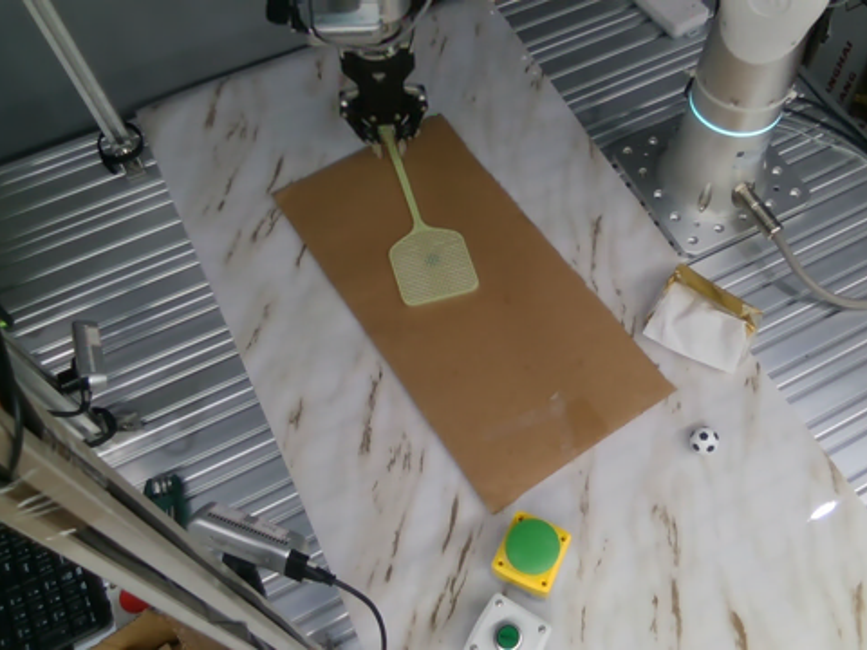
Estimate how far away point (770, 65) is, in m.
0.981
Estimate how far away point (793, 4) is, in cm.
89.1
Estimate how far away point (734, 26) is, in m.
0.947
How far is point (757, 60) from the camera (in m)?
0.975
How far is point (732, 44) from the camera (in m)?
0.971
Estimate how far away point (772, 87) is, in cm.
101.7
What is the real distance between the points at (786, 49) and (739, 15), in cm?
7.4
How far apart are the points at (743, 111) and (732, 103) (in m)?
0.018
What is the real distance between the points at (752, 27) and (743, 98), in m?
0.109
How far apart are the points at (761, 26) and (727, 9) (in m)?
0.042
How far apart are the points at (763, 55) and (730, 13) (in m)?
0.066
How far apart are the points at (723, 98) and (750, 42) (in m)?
0.096
